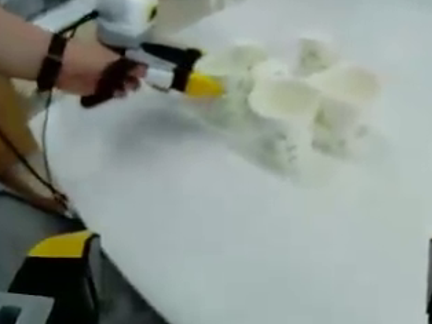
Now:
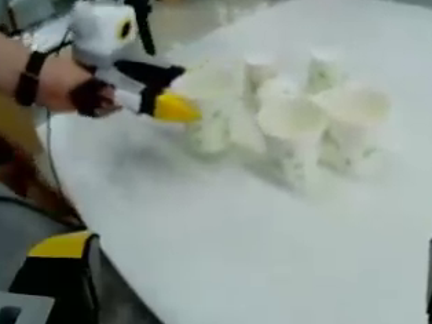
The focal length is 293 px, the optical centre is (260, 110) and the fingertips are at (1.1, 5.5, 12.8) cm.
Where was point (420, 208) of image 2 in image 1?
[413, 191]
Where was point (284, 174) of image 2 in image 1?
[276, 156]
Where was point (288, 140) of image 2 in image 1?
[281, 122]
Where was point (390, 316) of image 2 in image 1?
[388, 303]
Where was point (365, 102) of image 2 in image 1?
[356, 83]
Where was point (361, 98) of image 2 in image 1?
[352, 79]
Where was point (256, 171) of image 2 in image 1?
[248, 154]
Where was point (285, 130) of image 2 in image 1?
[278, 112]
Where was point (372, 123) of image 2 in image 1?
[364, 104]
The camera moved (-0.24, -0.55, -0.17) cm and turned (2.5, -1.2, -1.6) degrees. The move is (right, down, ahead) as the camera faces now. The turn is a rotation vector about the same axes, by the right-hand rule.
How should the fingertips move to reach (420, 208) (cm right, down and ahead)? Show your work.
Match in image 1: (413, 191)
Lens distortion: too large to triangulate
Depth ≈ 27.3 cm
Right of the camera ≈ 17.5 cm
Down from the camera ≈ 10.7 cm
Offset = (right, down, depth) − fingertips = (17.5, 10.7, 27.3) − (1.1, 5.5, 12.8) = (16.4, 5.2, 14.5) cm
Between the fingers? no
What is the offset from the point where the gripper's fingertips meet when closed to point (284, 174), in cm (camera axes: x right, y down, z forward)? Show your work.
Match in image 1: (276, 156)
Lens distortion: small
Corrected for the turn = (276, 156) rotated by (-2.5, 1.2, 1.6) degrees = (281, 170)
Parallax in y = 170 − 174 = -4 px, too small to triangulate
Depth ≈ 32.9 cm
Right of the camera = (x − centre x) × depth ÷ focal length = (284 − 260) × 32.9 ÷ 293 = 2.7 cm
Down from the camera = (y − centre y) × depth ÷ focal length = (174 − 110) × 32.9 ÷ 293 = 7.2 cm
Offset = (right, down, depth) − fingertips = (2.7, 7.2, 32.9) − (1.1, 5.5, 12.8) = (1.6, 1.7, 20.1) cm
Between the fingers? no
